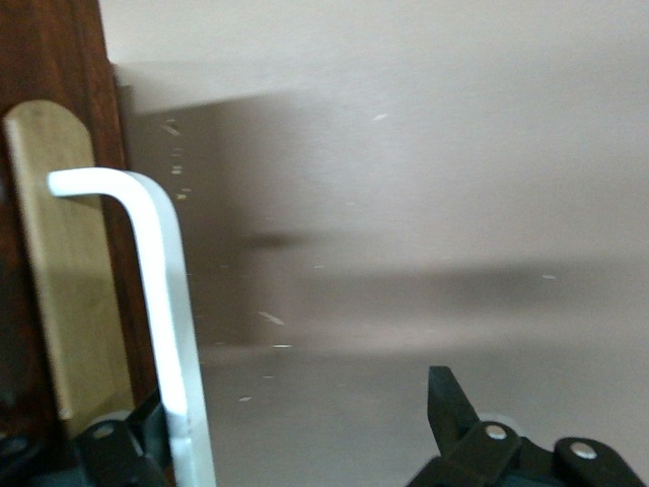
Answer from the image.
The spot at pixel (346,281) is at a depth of 26.4 centimeters.
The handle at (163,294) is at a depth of 11.6 centimeters.
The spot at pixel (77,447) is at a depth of 10.7 centimeters.
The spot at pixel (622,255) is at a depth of 23.6 centimeters.
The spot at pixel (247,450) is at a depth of 29.2 centimeters.
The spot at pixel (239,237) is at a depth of 27.1 centimeters.
